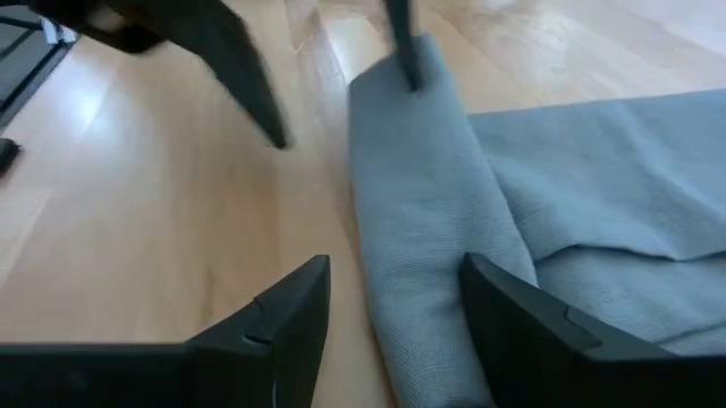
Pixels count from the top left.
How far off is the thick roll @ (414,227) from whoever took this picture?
11.0 cm
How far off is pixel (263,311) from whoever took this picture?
6.9 cm
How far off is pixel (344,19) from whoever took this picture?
20.9 cm
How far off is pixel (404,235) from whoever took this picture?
10.9 cm
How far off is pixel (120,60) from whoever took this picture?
18.5 cm
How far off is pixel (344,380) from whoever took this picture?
8.4 cm
